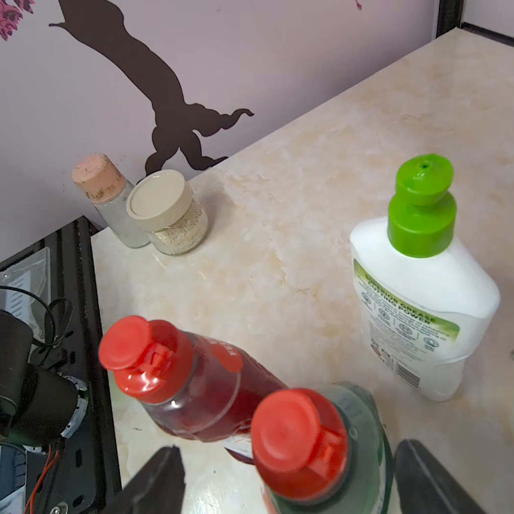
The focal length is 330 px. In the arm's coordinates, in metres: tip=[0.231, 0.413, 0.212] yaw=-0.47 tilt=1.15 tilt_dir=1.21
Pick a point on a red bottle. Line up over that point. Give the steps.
Red bottle: at (188, 381)
Going straight down, the gripper lands at: (291, 463)
Error right in the image ≈ -0.048 m
Error up in the image ≈ 0.033 m
Image right, in the arm's axes = (cos(yaw), sin(yaw)) = (cos(-0.47), sin(-0.47)) = (0.892, -0.453)
Image up, in the arm's axes = (-sin(yaw), cos(yaw)) = (0.453, 0.892)
Move = error right × image right + error up × image up = -0.048 × (0.892, -0.453) + 0.033 × (0.453, 0.892) = (-0.028, 0.051) m
Target = tip + move = (0.231, 0.413) + (-0.028, 0.051) = (0.203, 0.464) m
Length of the move = √((-0.028)² + 0.051²) = 0.058 m
Already lined up (within 0.02 m)? 0.058 ≥ 0.02, so no
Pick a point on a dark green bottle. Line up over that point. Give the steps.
Dark green bottle: at (332, 501)
Going straight down, the gripper lands at: (291, 463)
Error right in the image ≈ 0.008 m
Error up in the image ≈ -0.006 m
Image right, in the arm's axes = (cos(yaw), sin(yaw)) = (cos(-0.47), sin(-0.47)) = (0.892, -0.453)
Image up, in the arm's axes = (-sin(yaw), cos(yaw)) = (0.453, 0.892)
Move = error right × image right + error up × image up = 0.008 × (0.892, -0.453) + (-0.006) × (0.453, 0.892) = (0.004, -0.009) m
Target = tip + move = (0.231, 0.413) + (0.004, -0.009) = (0.235, 0.404) m
Length of the move = √(0.004² + (-0.009)²) = 0.010 m
Already lined up (within 0.02 m)? 0.010 < 0.02, so yes
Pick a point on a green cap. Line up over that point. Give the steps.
Green cap: at (423, 228)
Going straight down, the gripper lands at: (291, 463)
Error right in the image ≈ 0.058 m
Error up in the image ≈ 0.089 m
Image right, in the arm's axes = (cos(yaw), sin(yaw)) = (cos(-0.47), sin(-0.47)) = (0.892, -0.453)
Image up, in the arm's axes = (-sin(yaw), cos(yaw)) = (0.453, 0.892)
Move = error right × image right + error up × image up = 0.058 × (0.892, -0.453) + 0.089 × (0.453, 0.892) = (0.092, 0.053) m
Target = tip + move = (0.231, 0.413) + (0.092, 0.053) = (0.323, 0.466) m
Length of the move = √(0.092² + 0.053²) = 0.106 m
Already lined up (within 0.02 m)? 0.106 ≥ 0.02, so no
